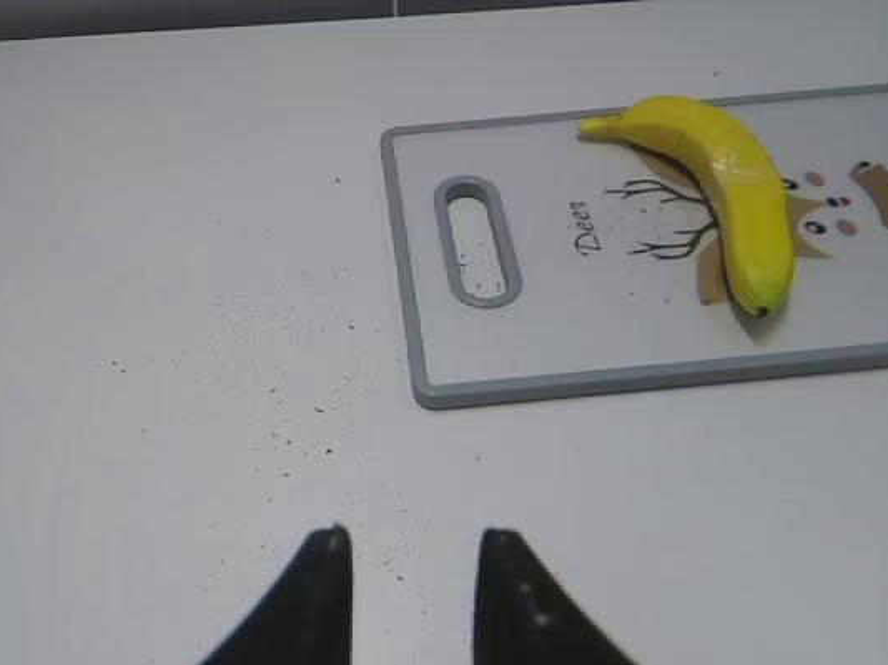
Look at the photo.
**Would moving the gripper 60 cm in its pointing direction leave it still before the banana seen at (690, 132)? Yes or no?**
no

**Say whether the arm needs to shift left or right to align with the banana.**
right

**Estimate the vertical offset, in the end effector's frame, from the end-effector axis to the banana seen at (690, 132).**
3.5 cm up

